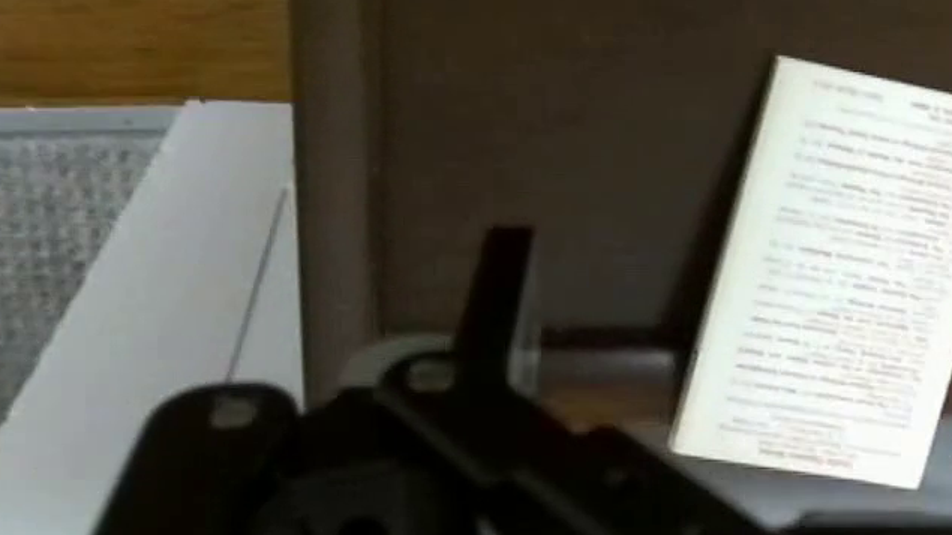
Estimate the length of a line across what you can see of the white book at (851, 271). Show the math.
Actual size ~ 18.6 cm
Opposite edges: (794, 470), (905, 84)
Size in the image = sqrt((905 - 794)**2 + (470 - 84)**2) = 402 px
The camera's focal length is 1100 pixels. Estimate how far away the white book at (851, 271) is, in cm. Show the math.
Distance from the camera = focal length * actual size / size in the image = 1100 * 18.6 / 402 = 50.9 cm
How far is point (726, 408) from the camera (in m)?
0.500
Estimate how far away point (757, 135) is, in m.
0.476
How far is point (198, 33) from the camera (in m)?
1.112
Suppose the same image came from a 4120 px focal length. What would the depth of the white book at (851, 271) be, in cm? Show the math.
Distance from the camera = focal length * actual size / size in the image = 4120 * 18.6 / 402 = 190.6 cm
